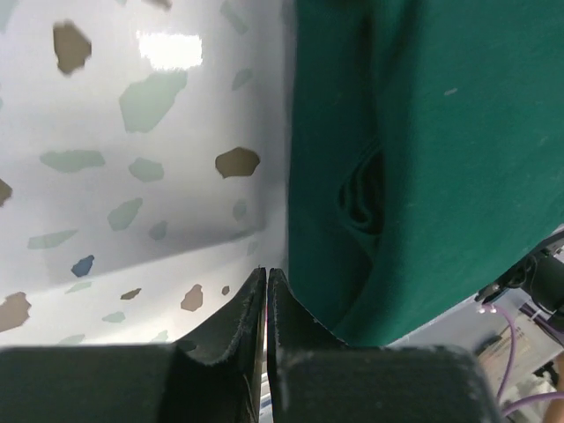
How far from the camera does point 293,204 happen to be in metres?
0.14

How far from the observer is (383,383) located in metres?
0.03

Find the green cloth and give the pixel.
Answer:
(423, 167)

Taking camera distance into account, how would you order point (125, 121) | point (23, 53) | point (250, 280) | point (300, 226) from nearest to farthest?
point (23, 53)
point (125, 121)
point (250, 280)
point (300, 226)

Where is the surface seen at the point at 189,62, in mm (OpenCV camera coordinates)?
(-30, -46, 102)

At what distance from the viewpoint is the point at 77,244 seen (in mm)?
122

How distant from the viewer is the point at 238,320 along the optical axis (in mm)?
88

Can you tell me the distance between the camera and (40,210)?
0.11m

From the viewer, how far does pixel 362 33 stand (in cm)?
9.1

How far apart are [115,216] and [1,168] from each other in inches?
1.40

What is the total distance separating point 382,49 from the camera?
0.08 m

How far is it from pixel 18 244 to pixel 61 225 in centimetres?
1.4

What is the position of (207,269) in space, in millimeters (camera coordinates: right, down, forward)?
(-39, 26, 165)

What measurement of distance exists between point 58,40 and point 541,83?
13.5cm

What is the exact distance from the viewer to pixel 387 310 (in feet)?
0.38

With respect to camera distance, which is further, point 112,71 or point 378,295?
point 378,295

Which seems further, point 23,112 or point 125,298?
point 125,298

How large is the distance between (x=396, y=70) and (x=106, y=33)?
0.07 meters
